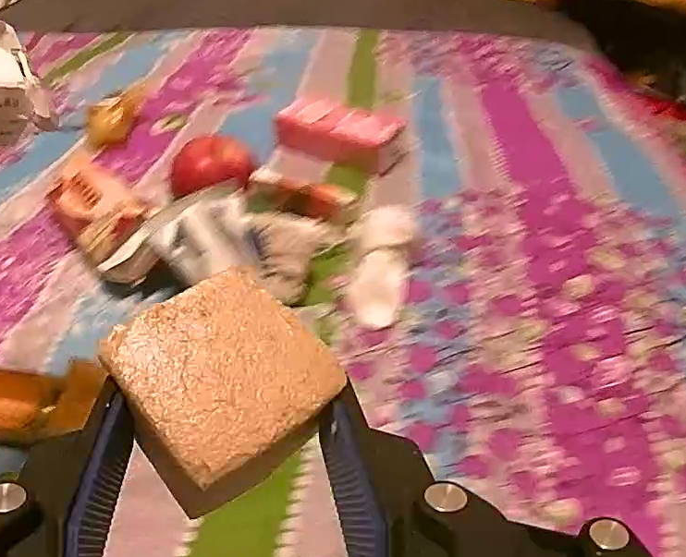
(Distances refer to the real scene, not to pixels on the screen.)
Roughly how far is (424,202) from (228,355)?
0.422 meters

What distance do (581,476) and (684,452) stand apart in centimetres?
8.0

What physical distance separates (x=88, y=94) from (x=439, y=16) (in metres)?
0.710

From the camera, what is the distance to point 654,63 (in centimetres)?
118.8

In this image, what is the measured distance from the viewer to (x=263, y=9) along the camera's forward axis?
1.031 m

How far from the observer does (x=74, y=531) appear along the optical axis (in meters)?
0.067

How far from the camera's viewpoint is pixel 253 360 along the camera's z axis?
4.22 inches

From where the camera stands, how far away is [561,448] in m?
0.308

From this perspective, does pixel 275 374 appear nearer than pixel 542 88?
Yes

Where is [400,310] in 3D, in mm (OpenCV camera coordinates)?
(40, 22, 392)

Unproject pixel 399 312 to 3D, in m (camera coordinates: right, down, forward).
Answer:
(0.039, 0.023, 0.391)

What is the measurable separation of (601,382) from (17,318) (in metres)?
0.408

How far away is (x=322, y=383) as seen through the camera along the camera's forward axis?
0.357 feet

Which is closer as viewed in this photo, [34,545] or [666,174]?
[34,545]

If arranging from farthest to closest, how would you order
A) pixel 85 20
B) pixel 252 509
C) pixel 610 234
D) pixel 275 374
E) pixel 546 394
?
pixel 85 20, pixel 610 234, pixel 546 394, pixel 252 509, pixel 275 374

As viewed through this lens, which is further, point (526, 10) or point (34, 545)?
point (526, 10)

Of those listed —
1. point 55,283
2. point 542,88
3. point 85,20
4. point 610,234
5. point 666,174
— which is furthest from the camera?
point 85,20

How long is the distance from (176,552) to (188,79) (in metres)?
0.656

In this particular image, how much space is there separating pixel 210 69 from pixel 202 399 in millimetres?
758

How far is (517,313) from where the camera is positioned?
1.296 ft

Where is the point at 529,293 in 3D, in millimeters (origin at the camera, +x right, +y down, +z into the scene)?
(141, 12, 411)

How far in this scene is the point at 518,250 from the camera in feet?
1.476

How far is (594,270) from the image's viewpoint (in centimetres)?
43.0
